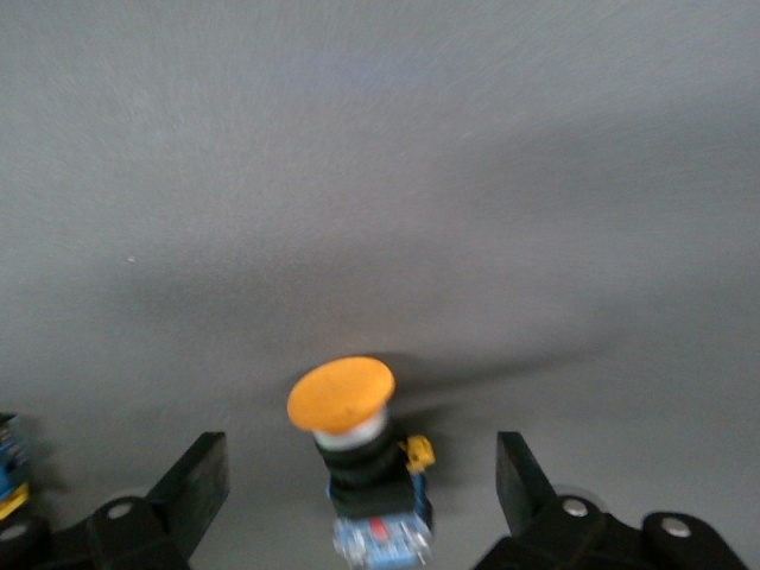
Wider than 2 cm? I mean the yellow button.
A: No
B: Yes
B
